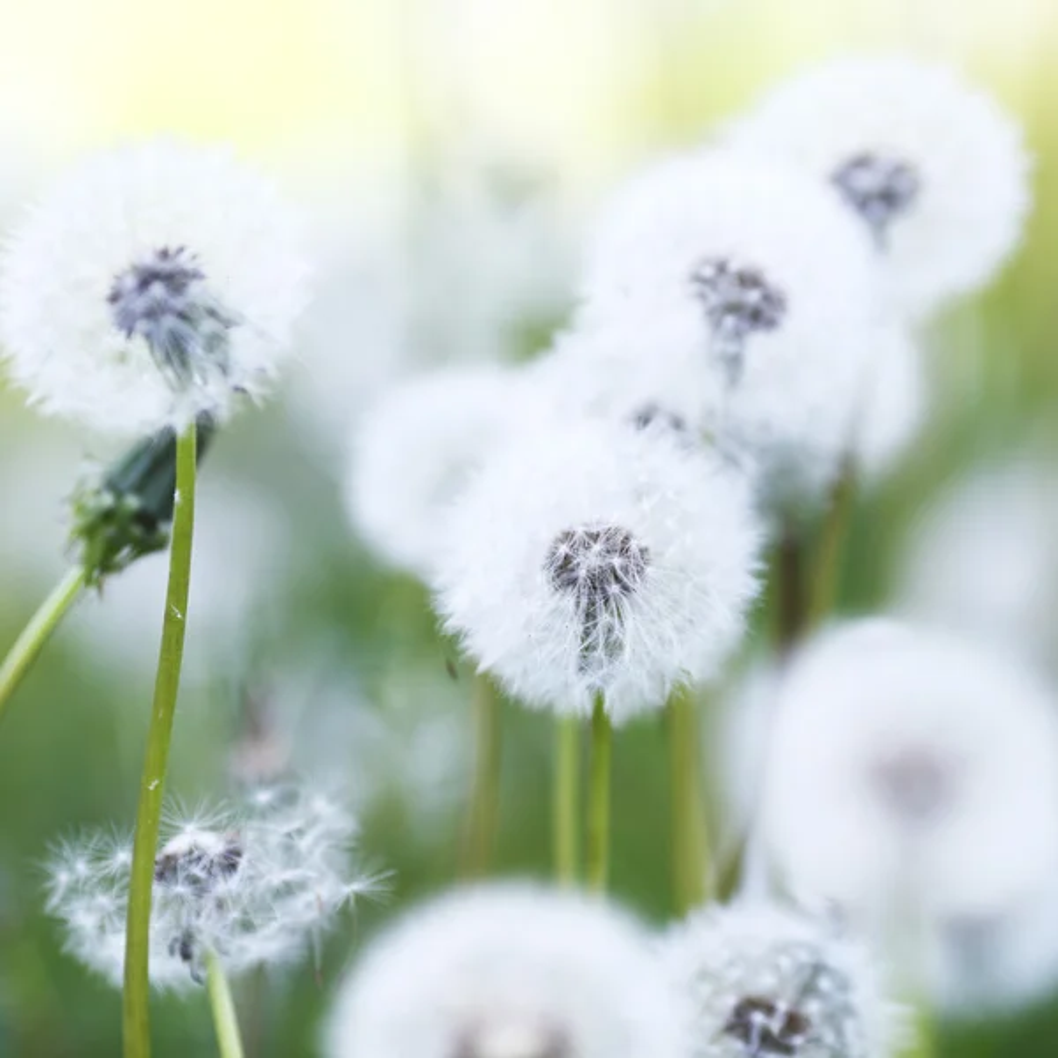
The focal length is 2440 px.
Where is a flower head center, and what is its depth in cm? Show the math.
Position in the image: (173, 316)
Endpoints: (138, 261), (214, 374)
Size in the image = √((214 − 138)² + (374 − 261)²) = 136 px
Physical size ≈ 1.6 cm
Depth = focal length × physical size / size in the image = 2440 × 1.6 / 136 = 28.7 cm
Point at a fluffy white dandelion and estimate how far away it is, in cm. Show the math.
Position in the image: (743, 300)
Endpoints: (644, 173), (849, 441)
Size in the image = √((849 − 644)² + (441 − 173)²) = 337 px
Physical size ≈ 4.6 cm
Depth = focal length × physical size / size in the image = 2440 × 4.6 / 337 = 33.3 cm
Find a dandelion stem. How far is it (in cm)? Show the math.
Position in the image: (686, 804)
Endpoints: (681, 688), (690, 908)
Size in the image = √((690 − 681)² + (908 − 688)²) = 220 px
Physical size ≈ 3.1 cm
Depth = focal length × physical size / size in the image = 2440 × 3.1 / 220 = 34.4 cm
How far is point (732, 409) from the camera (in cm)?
33.4
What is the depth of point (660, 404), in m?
0.33
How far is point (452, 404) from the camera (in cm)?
38.9
